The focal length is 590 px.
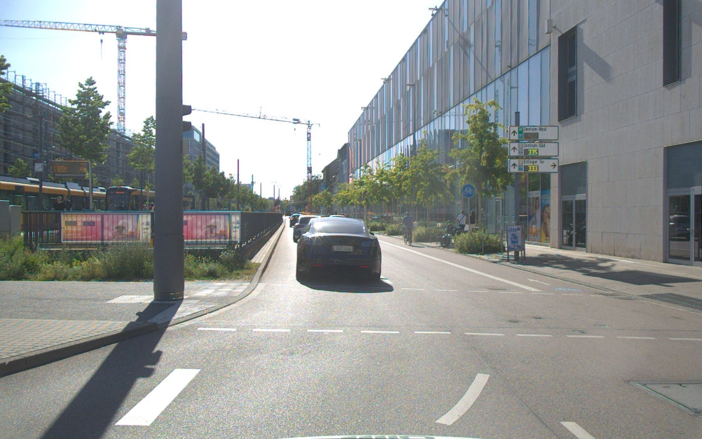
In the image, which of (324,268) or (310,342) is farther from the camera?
(324,268)

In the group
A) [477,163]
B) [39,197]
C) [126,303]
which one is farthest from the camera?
[39,197]

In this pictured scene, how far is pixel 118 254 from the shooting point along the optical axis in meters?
13.7

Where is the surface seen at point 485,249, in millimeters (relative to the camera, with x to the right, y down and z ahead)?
(5677, 1405, 26039)

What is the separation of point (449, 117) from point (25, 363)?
41.8m

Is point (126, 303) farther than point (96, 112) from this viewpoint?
No

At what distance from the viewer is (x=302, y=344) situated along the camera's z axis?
22.6ft

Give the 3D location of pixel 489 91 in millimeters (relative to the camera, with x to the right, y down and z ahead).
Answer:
(8164, -7321, 36388)

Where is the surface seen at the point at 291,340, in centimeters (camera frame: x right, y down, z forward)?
(-78, 142, 711)

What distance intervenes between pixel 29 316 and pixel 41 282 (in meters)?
4.82

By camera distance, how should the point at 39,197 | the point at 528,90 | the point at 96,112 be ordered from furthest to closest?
the point at 39,197 → the point at 528,90 → the point at 96,112

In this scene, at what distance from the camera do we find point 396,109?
67405mm

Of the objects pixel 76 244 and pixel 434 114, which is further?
pixel 434 114

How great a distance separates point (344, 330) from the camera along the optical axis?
25.5 feet

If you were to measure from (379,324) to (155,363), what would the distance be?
3355 mm

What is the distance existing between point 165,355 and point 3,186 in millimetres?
33175

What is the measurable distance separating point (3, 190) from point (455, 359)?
34950 mm

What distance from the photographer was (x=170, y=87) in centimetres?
962

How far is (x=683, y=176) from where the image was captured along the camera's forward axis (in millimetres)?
18305

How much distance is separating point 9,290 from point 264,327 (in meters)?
6.06

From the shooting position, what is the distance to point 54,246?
1581cm

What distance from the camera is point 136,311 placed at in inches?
342

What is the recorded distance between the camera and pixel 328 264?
41.0 ft
